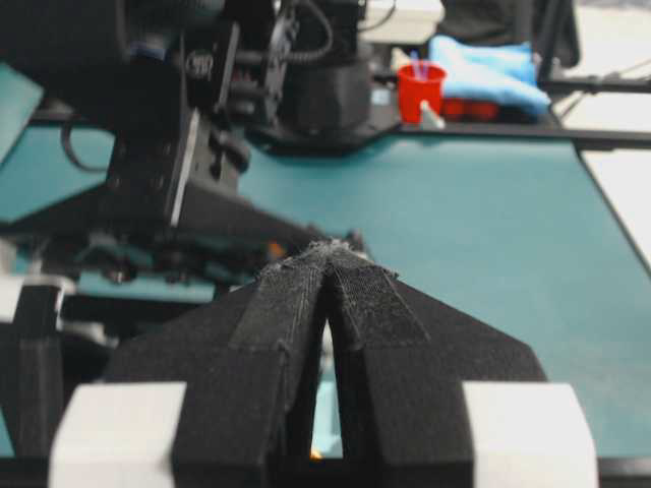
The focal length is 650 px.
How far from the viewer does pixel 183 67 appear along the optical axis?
0.213 metres

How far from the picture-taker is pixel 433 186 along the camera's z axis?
2.087 feet

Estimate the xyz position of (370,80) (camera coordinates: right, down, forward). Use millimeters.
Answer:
(62, -172, 700)

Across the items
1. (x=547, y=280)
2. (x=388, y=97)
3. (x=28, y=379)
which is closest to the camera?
(x=28, y=379)

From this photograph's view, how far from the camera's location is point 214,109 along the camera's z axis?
225 millimetres

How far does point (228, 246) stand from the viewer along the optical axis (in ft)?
0.709

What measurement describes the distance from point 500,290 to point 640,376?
11.5 cm

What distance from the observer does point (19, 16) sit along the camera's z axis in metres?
0.171

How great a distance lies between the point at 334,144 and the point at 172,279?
449 millimetres

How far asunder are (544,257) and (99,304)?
0.415 meters

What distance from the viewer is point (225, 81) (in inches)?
8.79

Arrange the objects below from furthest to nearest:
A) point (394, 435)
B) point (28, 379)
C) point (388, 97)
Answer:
point (388, 97) > point (28, 379) > point (394, 435)

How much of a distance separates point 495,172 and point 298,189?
20.4 centimetres

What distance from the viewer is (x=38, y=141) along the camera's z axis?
0.691 metres

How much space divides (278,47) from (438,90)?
1.711 feet

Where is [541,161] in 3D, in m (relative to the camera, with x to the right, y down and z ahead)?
(0.241, -0.083, 0.683)

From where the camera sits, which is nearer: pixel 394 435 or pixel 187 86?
pixel 394 435

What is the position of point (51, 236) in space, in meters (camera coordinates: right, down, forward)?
(-0.089, -0.001, 0.219)

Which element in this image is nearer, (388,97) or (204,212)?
(204,212)

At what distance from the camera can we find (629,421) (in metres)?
0.407

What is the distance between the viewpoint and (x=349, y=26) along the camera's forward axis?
631 mm

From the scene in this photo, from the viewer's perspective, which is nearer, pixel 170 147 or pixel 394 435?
pixel 394 435

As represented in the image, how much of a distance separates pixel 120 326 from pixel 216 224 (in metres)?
0.054
